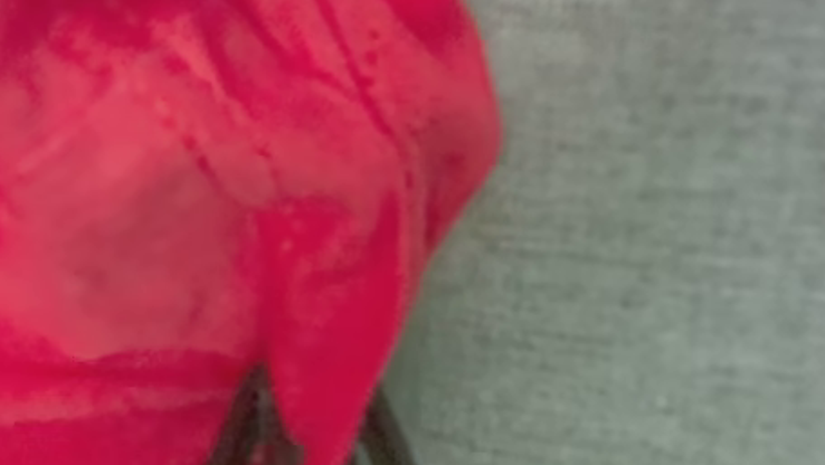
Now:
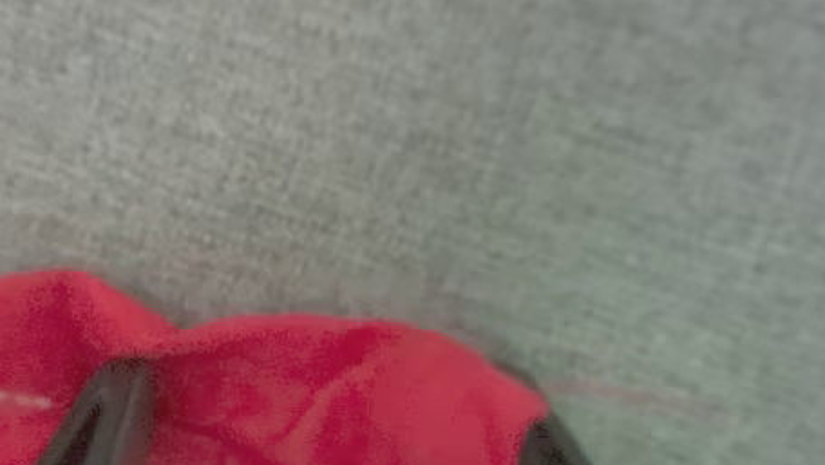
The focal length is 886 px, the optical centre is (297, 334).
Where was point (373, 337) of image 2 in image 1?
moved
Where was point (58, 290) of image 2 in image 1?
moved
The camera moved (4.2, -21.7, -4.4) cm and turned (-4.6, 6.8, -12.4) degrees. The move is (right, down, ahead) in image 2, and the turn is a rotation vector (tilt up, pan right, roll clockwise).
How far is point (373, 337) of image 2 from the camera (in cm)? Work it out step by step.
In image 1: it moved, so can't triangulate
Depth ≈ 9.5 cm
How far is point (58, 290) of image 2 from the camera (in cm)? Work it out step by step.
In image 1: it moved, so can't triangulate
Depth ≈ 9.4 cm
